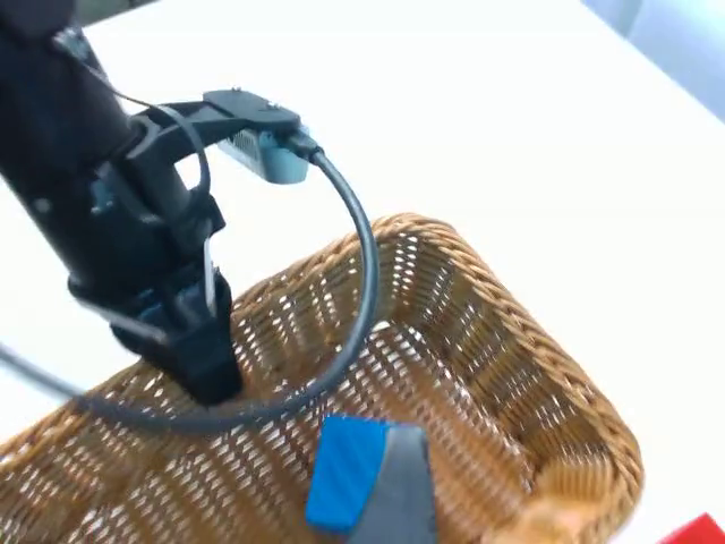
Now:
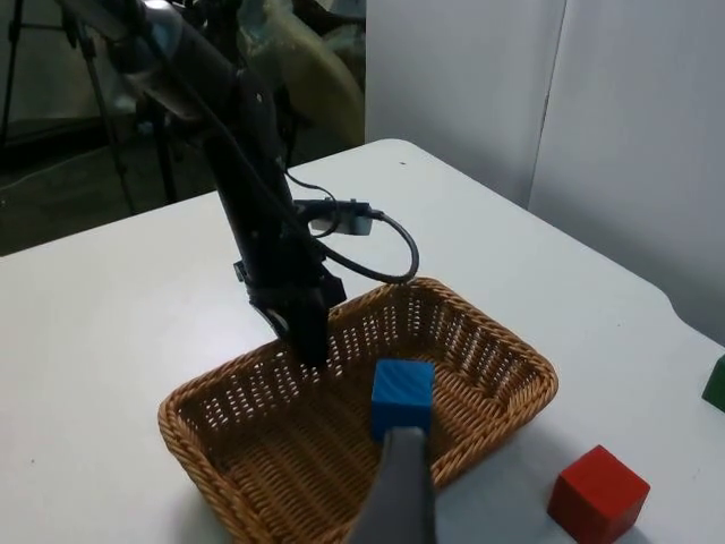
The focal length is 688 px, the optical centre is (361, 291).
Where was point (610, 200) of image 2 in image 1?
out of view
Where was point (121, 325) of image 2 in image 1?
[37, 228]
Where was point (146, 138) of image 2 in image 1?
out of view
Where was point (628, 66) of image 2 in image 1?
out of view
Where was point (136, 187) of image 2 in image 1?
out of view
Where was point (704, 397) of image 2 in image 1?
out of view
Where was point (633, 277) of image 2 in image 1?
out of view
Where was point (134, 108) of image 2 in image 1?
out of view
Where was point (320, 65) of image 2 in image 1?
out of view
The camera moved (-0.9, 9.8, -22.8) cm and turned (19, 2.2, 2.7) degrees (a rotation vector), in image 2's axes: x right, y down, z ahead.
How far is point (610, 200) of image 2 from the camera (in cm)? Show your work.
Same point in image 1: out of view, so can't triangulate
Depth by eye ≈ 85.7 cm
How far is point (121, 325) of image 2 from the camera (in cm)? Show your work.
Same point in image 1: (37, 228)
Lens distortion: small
Without the rotation = (37, 228) rotated by (-19, -2.2, -2.7) degrees = (-3, 478)
Parallax in y = 478 − 325 = 153 px
Pixels from centre = 478 − 291 = 187 px
Depth = (focal length × move down − pixels from centre × move ahead) ÷ parallax = (688 × 9.8 − 187 × (-22.8)) ÷ 153 = (6742.4 − (-4263.6)) ÷ 153 = 11006 ÷ 153 = 71.9 cm
